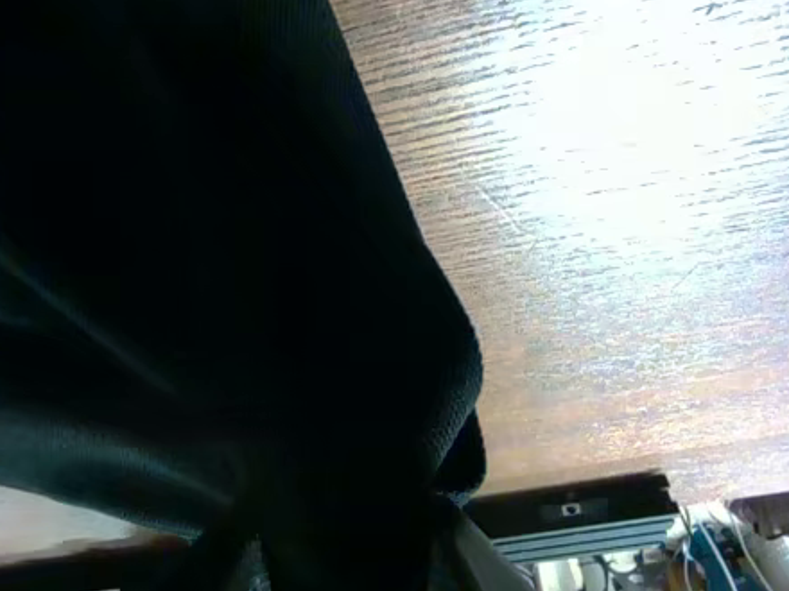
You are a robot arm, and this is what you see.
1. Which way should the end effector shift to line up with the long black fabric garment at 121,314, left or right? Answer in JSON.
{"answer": "left"}
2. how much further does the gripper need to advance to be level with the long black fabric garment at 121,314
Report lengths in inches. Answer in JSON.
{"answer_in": 2.1}
